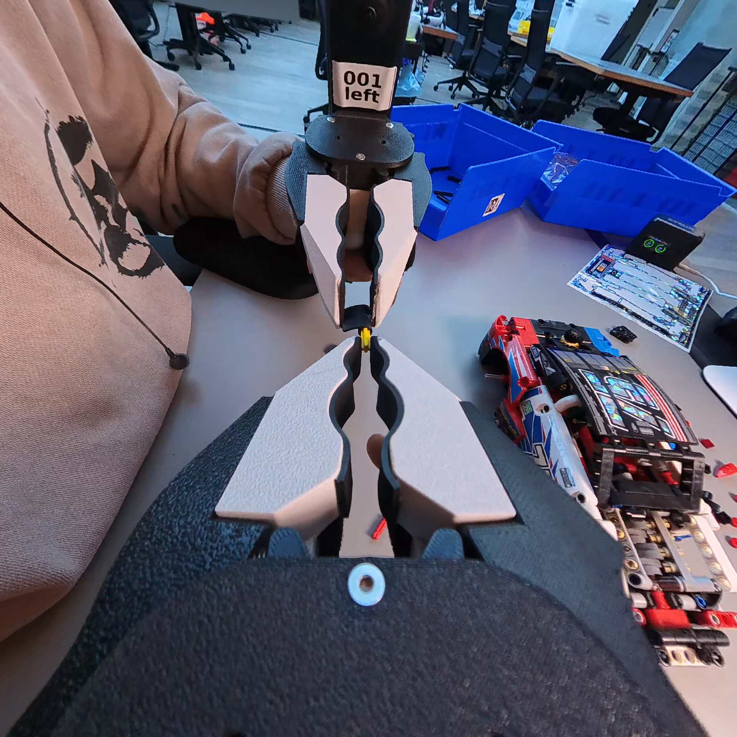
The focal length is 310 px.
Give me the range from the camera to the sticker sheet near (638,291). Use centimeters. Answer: The sticker sheet near (638,291) sits about 44.6 cm away.
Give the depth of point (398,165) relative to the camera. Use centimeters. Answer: The camera is 20.0 cm from point (398,165).
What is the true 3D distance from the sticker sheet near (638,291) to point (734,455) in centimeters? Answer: Best guess: 25.3 cm.
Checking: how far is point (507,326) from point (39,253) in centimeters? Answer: 33.6 cm or so.
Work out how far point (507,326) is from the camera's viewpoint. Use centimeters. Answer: It's about 29.1 cm away.
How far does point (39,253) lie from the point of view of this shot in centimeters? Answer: Roughly 17.2 cm.
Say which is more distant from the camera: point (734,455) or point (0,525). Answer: I'd go with point (734,455).
